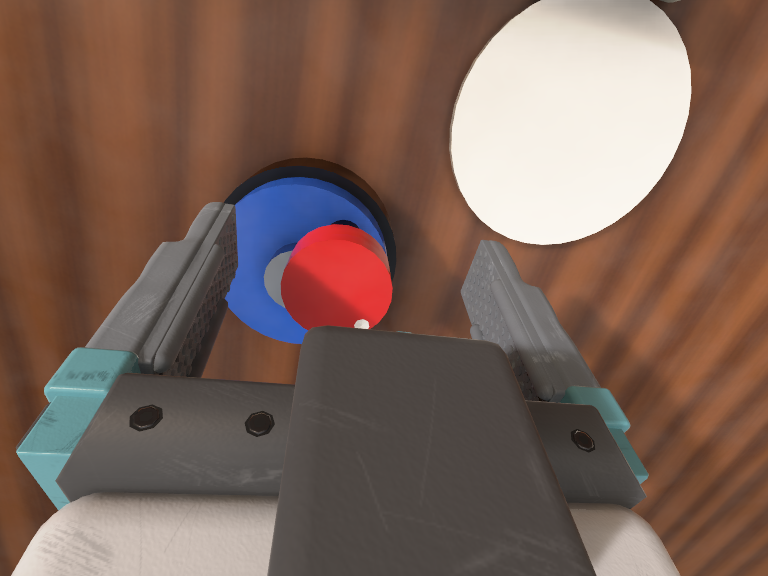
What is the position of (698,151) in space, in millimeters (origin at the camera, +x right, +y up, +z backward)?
(197, 86, -242)

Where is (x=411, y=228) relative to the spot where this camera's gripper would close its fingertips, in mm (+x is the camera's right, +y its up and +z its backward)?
(28, 25, -99)

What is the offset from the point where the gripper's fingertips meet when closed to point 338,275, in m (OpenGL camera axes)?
(-0.008, -0.010, 0.008)

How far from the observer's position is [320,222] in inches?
8.04

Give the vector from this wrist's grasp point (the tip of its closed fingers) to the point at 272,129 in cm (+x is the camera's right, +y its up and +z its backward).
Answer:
(-5.5, 7.8, -6.7)

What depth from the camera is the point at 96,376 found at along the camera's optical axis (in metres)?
0.075

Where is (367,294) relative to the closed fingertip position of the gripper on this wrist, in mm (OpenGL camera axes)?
(3, -17, 3)

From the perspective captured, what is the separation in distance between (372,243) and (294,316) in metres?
0.043

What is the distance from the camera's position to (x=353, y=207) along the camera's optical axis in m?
0.201

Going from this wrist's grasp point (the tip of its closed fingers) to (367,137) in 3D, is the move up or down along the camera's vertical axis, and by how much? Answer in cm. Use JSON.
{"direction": "up", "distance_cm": 7.5}

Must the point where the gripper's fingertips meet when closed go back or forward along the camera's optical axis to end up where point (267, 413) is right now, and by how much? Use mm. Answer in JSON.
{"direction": "back", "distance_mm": 90}

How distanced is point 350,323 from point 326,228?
40 mm

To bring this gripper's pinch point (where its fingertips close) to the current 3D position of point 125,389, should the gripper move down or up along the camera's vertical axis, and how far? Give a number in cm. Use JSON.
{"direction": "down", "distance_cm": 3.2}

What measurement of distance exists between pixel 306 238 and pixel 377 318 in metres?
0.043

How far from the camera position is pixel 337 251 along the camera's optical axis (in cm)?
14.5

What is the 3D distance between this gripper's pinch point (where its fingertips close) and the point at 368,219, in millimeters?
52

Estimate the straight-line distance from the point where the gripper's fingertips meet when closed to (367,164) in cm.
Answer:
10.0

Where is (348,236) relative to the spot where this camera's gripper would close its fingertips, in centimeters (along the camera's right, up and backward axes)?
(-0.4, 0.5, 1.0)

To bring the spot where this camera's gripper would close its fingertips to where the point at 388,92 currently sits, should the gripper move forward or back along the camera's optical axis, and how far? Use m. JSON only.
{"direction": "forward", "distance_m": 0.061}

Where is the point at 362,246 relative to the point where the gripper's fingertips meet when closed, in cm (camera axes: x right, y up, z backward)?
(0.2, 0.1, 1.3)
